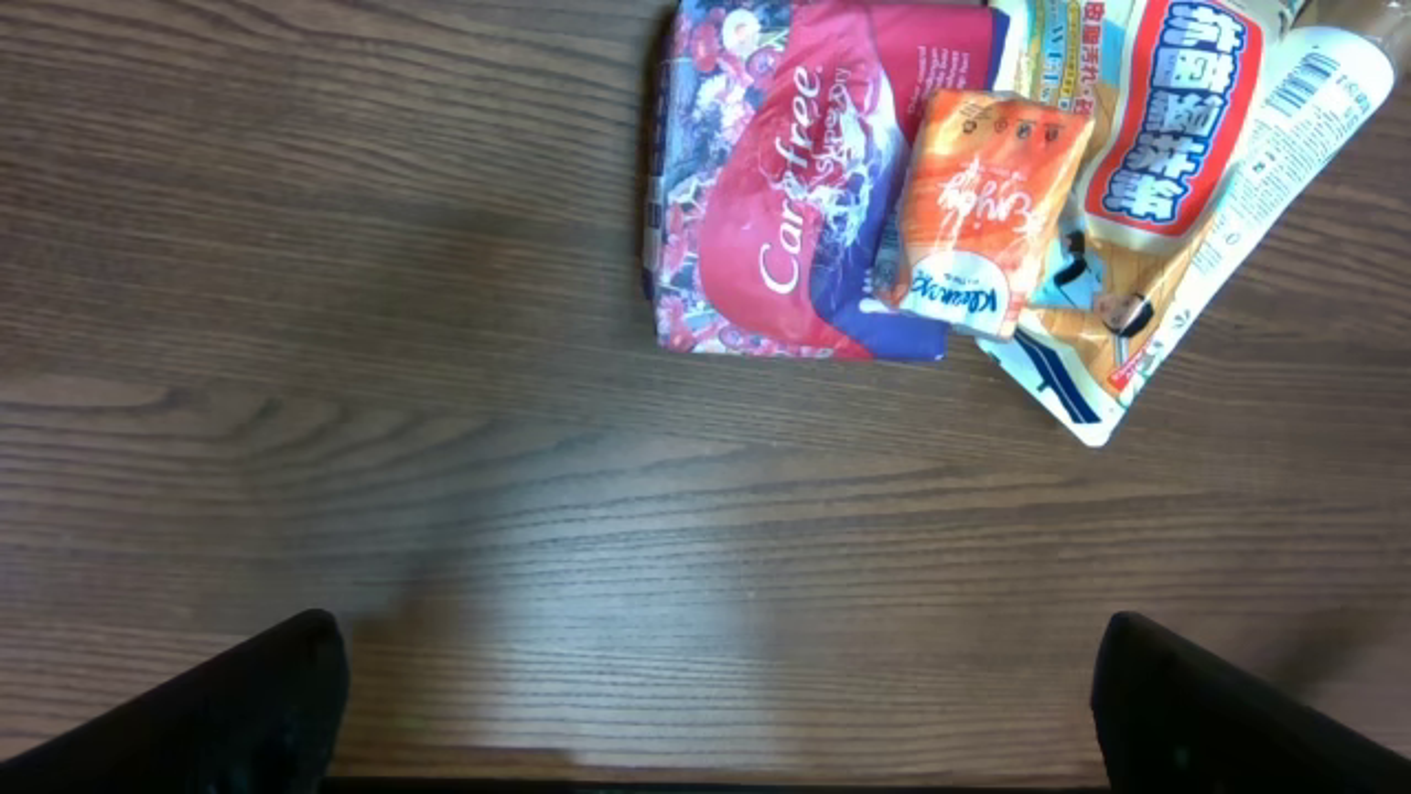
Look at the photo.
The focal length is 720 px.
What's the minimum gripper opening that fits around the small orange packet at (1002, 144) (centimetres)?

About 4.9 cm

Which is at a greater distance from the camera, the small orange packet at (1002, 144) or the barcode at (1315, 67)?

The barcode

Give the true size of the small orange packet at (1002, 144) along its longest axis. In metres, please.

About 0.073 m

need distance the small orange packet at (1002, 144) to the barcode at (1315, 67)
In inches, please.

About 6.5 in

